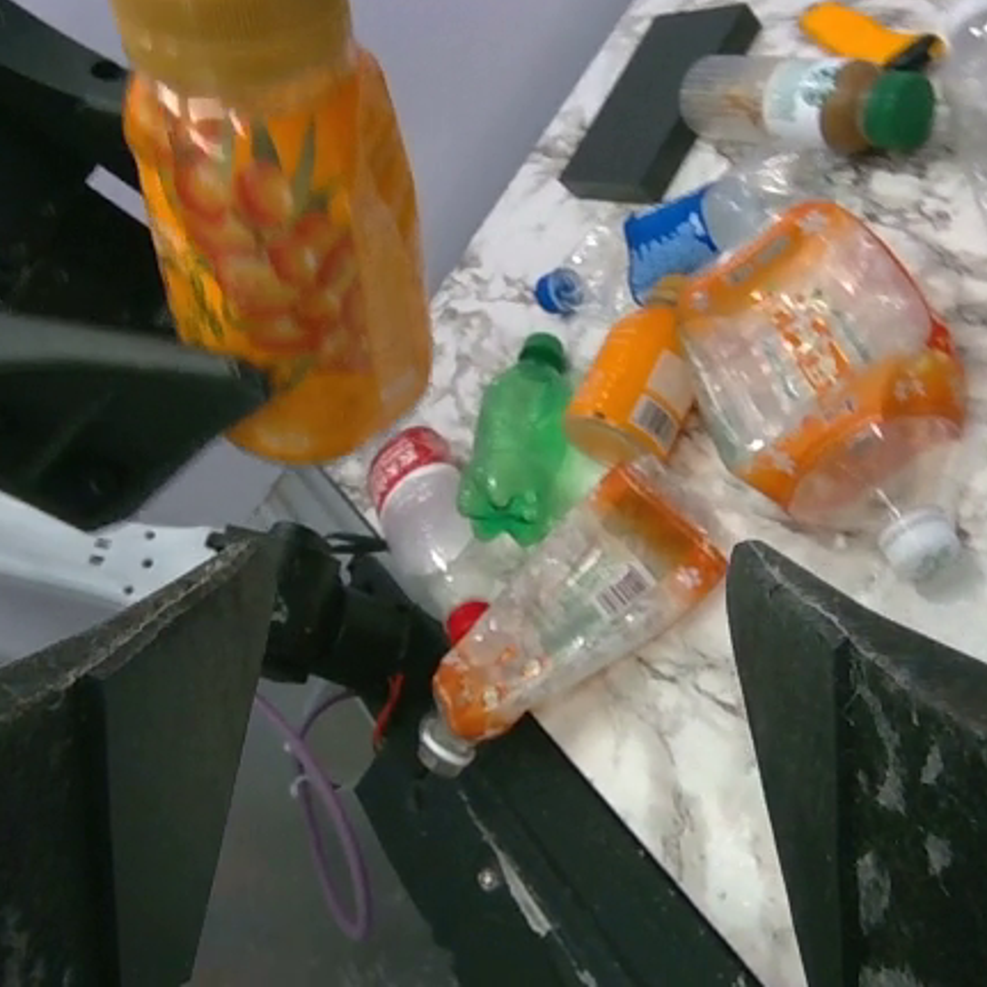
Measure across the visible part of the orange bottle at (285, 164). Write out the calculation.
Physical span ≈ 5.0 cm
Edge pixels: (145, 200), (398, 136)
Apparent span = sqrt((398 - 145)^2 + (200 - 136)^2) = 261 px
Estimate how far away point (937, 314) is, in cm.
41.7
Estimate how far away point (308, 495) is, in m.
0.811
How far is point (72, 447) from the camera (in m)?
0.218
